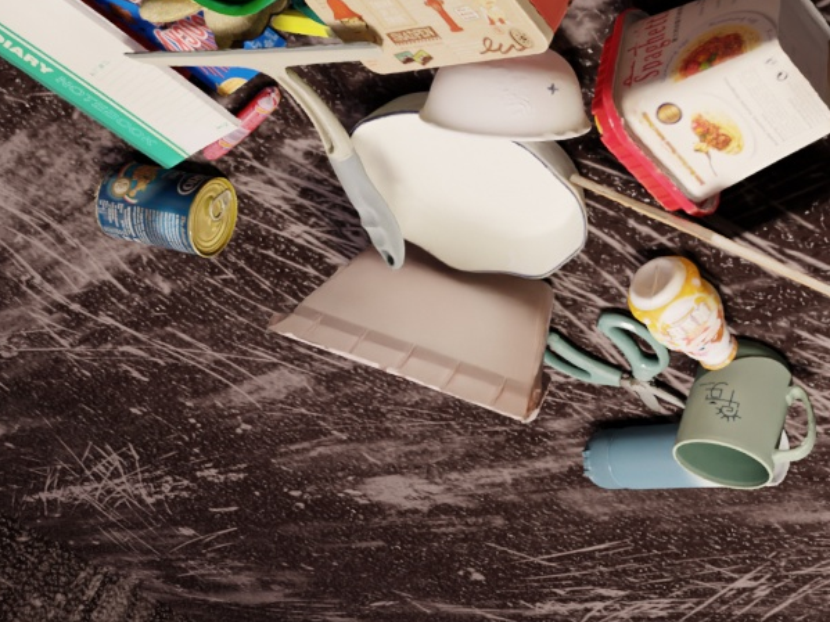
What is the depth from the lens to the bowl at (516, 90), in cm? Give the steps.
Edge pixels: (421, 117), (582, 90)
Actual span parallel to the image plane ≈ 11.0 cm
Span in the image = √((582 − 421)² + (117 − 90)²) = 163 px
Focal length ≈ 1270 px
Depth = focal length × actual span / span in the image = 1270 × 11.0 / 163 = 85.7 cm
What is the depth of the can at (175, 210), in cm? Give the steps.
Edge pixels: (96, 196), (237, 219)
Actual span parallel to the image plane ≈ 13.4 cm
Span in the image = √((237 − 96)² + (219 − 196)²) = 143 px
Depth = focal length × actual span / span in the image = 1270 × 13.4 / 143 = 119.0 cm
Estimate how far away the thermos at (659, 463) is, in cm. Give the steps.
Edge pixels: (584, 468), (786, 466)
Actual span parallel to the image plane ≈ 19.9 cm
Span in the image = √((786 − 584)² + (468 − 466)²) = 202 px
Depth = focal length × actual span / span in the image = 1270 × 19.9 / 202 = 125.1 cm
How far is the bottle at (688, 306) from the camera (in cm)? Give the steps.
Edge pixels: (641, 266), (733, 359)
Actual span parallel to the image plane ≈ 10.7 cm
Span in the image = √((733 − 641)² + (359 − 266)²) = 131 px
Depth = focal length × actual span / span in the image = 1270 × 10.7 / 131 = 103.7 cm
